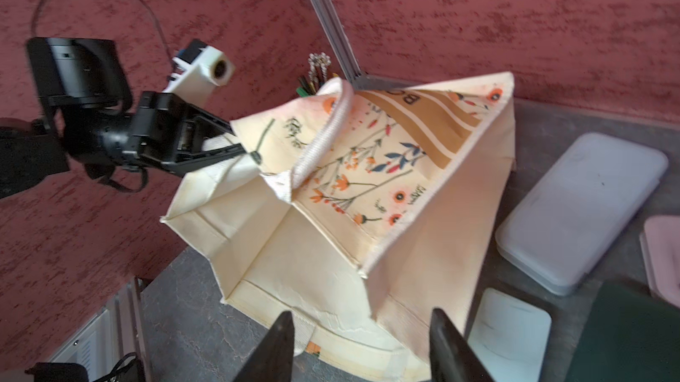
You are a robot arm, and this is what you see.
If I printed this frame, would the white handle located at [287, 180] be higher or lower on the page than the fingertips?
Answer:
higher
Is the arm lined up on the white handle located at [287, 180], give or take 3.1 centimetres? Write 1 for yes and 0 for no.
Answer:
0
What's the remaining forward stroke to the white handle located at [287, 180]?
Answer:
12.7 centimetres
